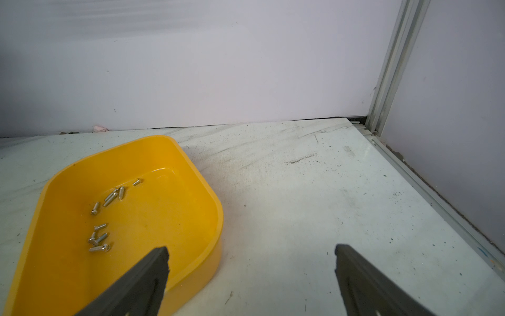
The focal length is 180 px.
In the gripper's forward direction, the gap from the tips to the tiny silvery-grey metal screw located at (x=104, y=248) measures 3.4 in.
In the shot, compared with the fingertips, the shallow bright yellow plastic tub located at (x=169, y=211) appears higher.
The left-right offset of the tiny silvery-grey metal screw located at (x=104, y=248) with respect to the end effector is 7.2 in to the left.
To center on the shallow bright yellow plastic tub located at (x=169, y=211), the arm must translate left.
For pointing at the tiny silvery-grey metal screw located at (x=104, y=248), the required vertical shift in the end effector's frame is down.
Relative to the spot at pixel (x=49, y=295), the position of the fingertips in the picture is higher.
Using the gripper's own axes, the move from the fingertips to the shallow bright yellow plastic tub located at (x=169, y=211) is 4.8 in to the left, 4.0 in down and 5.6 in forward.
